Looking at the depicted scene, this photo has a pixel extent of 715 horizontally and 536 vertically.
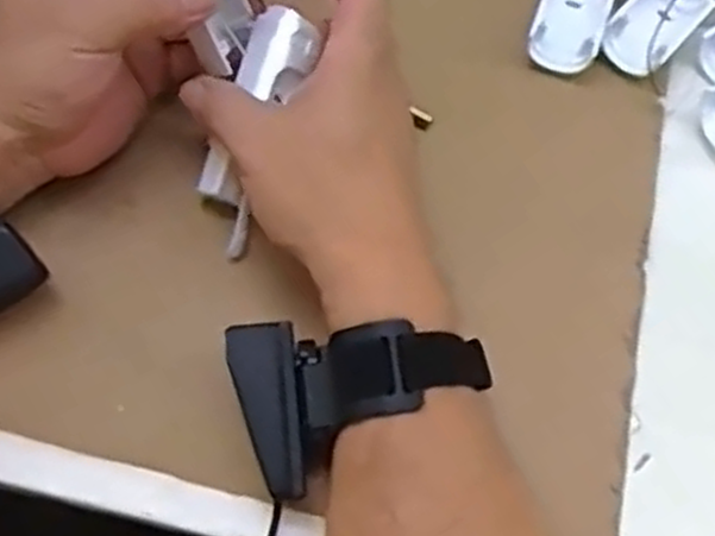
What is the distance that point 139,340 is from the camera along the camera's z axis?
16.97 inches

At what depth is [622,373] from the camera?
1.411 ft

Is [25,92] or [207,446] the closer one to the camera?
[25,92]

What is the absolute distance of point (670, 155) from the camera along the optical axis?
484 millimetres

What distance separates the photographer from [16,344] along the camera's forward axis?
423 mm

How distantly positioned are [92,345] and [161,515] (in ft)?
0.282

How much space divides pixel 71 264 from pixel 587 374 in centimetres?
23.9

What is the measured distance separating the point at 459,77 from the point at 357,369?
0.188 metres

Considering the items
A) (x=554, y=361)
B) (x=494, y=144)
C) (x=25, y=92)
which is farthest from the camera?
(x=494, y=144)

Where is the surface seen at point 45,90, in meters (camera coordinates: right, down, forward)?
(-0.129, -0.073, 0.382)

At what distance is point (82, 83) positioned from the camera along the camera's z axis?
0.384 m

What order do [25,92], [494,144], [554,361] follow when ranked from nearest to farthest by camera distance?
[25,92] → [554,361] → [494,144]

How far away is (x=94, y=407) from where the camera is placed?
1.438 ft

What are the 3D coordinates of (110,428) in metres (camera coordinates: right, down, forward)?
(-0.117, 0.076, 0.444)

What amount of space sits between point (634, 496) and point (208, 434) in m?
0.193

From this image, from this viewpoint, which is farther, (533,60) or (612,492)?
(533,60)

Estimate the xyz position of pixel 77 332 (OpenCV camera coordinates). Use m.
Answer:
(-0.128, 0.029, 0.427)

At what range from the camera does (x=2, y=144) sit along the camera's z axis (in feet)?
1.272

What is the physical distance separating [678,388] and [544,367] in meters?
0.066

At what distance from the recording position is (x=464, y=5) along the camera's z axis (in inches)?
19.70

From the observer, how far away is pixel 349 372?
0.359 meters

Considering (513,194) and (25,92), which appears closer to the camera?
(25,92)

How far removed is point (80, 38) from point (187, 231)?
108 mm
